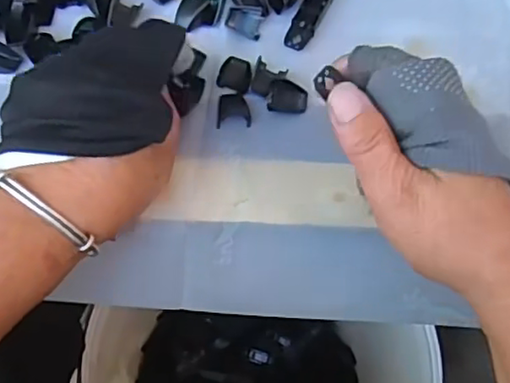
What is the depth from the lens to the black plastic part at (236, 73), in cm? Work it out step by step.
Edges: (239, 58), (230, 90)
True size across the view ≈ 2.0 cm
Size in the image = √((239 − 230)² + (90 − 58)²) = 33 px
Focal length ≈ 620 px
Distance from the camera = focal length × true size ÷ size in the image = 620 × 2.0 ÷ 33 = 37.6 cm
